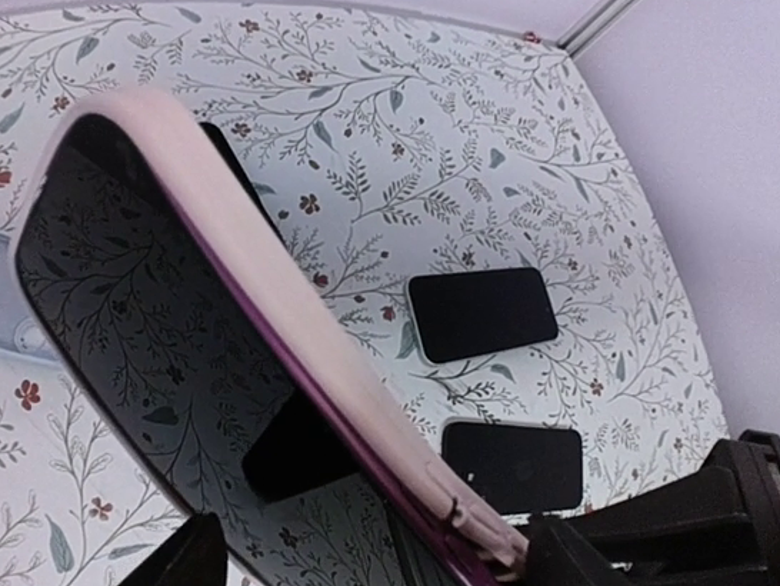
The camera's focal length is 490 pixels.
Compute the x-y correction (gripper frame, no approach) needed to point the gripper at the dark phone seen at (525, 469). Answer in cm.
Right: 11.9 cm / down: 19.1 cm
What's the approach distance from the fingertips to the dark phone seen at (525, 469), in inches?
7.9 in
